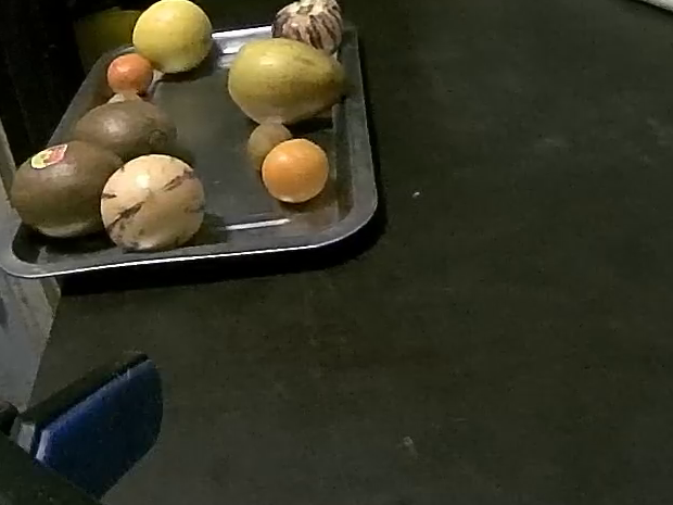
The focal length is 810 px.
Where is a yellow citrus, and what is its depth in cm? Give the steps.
Pixel: (174, 35)
Edge pixels: (143, 56), (208, 17)
Size in the image = sqrt((208 - 143)^2 + (56 - 17)^2) = 76 px
Real size ≈ 5.6 cm
Distance from the camera = focal length * real size / size in the image = 810 * 5.6 / 76 = 59.7 cm
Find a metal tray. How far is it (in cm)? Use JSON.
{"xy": [355, 226], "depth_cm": 38.7}
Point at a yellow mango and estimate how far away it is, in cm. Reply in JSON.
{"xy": [284, 78], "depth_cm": 47.5}
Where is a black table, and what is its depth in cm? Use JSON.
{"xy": [632, 199], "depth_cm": 41.4}
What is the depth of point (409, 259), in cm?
38.2
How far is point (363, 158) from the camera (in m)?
0.441
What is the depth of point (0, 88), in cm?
108.9
